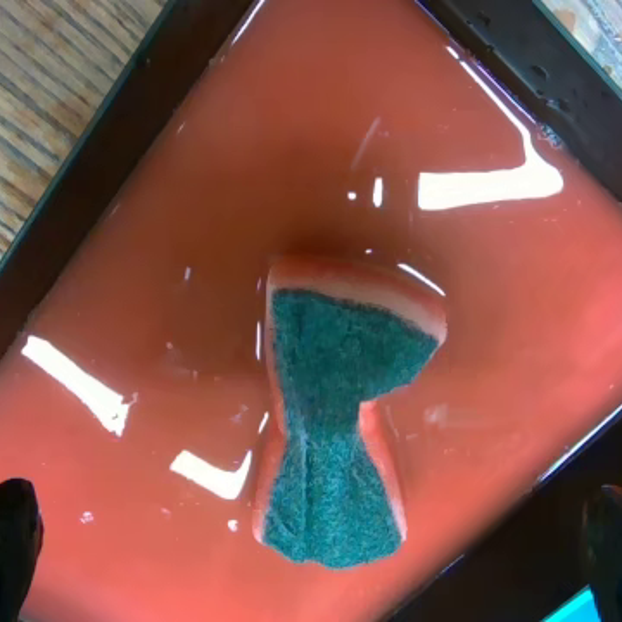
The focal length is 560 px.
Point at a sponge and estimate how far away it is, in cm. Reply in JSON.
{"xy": [355, 320], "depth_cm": 14.8}
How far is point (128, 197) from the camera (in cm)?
16.1
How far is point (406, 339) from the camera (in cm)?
15.1
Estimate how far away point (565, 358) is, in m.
0.18
